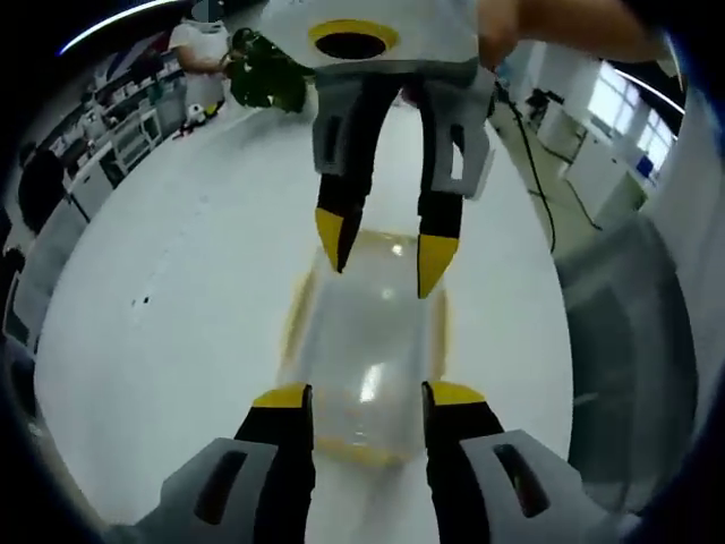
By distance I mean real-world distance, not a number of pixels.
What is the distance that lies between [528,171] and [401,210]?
2.55 m

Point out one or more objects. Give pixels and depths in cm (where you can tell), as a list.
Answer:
- plant (261, 74)
- white table (170, 295): 24.4 cm

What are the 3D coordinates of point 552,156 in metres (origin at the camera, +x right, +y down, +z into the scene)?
(2.636, -1.665, 2.399)

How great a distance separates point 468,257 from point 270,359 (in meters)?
0.26

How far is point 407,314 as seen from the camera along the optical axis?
9.82 inches

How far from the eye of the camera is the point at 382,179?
376mm

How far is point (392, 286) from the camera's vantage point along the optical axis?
0.27 meters

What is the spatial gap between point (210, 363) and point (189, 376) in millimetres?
34

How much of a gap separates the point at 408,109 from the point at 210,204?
1.981ft

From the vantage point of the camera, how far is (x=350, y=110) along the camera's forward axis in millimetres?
107

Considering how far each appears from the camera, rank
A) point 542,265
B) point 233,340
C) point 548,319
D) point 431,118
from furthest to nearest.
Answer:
point 542,265 → point 548,319 → point 233,340 → point 431,118

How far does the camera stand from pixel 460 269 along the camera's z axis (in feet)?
0.93

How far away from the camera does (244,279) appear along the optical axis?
26.5 cm

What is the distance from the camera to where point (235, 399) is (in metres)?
0.19

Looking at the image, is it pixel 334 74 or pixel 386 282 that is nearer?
pixel 334 74

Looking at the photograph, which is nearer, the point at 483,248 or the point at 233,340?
the point at 233,340

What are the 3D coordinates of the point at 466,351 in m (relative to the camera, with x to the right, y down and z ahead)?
(0.101, 0.082, 0.227)

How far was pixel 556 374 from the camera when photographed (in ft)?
0.68
